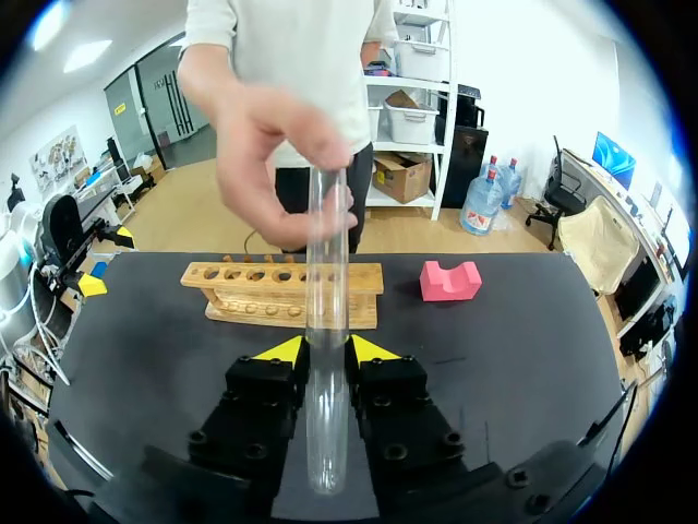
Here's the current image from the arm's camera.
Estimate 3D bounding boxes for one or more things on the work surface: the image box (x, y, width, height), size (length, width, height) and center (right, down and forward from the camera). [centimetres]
1. pink foam block: [420, 261, 62, 40], [8.4, 3.9, 4.0], [14.3, 3.2, 30.5] cm

